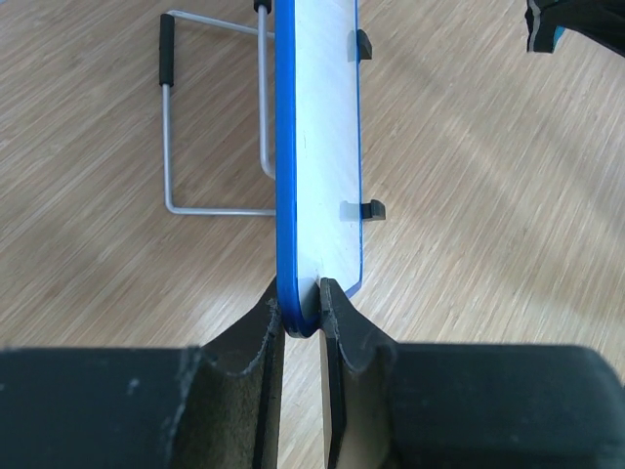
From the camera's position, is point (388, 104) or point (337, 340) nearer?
point (337, 340)

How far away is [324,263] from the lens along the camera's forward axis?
15.5 centimetres

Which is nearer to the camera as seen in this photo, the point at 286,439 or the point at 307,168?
the point at 307,168

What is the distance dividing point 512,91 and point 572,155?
123mm

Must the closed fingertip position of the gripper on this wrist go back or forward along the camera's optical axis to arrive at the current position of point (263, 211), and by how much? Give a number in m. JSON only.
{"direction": "forward", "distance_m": 0.147}

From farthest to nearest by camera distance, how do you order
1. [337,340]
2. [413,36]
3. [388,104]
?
[413,36]
[388,104]
[337,340]

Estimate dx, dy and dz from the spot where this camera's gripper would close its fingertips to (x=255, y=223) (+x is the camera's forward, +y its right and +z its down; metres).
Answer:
(0.148, -0.041, -0.029)

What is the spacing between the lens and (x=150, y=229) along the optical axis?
10.42 inches

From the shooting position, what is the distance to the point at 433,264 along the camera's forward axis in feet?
1.200

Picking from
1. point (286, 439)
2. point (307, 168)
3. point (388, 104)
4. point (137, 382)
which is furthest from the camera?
point (388, 104)

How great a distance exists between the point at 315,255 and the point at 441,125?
1.009 feet

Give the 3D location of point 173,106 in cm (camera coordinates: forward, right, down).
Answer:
(28.1, -10.3, -9.5)

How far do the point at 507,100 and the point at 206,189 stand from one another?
1.191 ft

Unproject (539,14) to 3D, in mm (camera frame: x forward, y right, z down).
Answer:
(294, 175, -172)

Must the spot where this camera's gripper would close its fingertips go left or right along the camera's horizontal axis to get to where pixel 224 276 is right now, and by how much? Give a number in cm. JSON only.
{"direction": "left", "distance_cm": 6.2}

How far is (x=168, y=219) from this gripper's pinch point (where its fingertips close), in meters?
0.160

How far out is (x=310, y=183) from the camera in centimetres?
13.6

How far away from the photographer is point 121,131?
0.264 meters

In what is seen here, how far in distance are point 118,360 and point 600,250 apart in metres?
0.591

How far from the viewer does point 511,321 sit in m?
0.402

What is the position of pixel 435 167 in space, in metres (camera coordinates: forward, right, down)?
(0.381, 0.121, -0.069)

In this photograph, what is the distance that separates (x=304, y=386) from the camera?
0.978ft

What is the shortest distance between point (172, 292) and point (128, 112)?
130 millimetres

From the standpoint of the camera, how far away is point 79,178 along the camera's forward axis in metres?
0.250

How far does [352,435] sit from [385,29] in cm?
39.7

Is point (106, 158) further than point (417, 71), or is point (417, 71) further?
point (417, 71)

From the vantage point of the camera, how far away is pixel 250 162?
0.986ft
